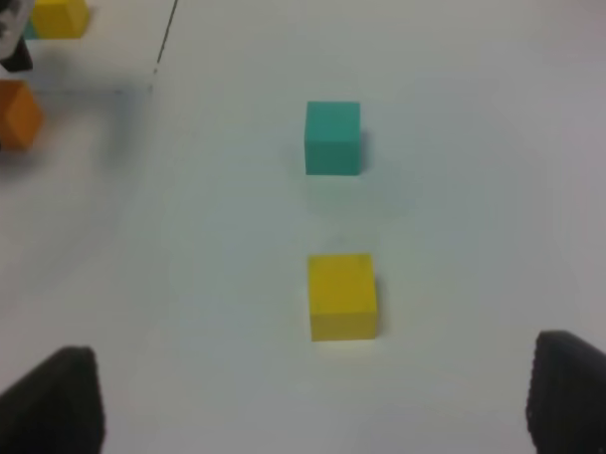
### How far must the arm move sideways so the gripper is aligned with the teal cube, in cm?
3.0 cm right.

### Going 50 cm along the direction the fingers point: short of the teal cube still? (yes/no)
No.

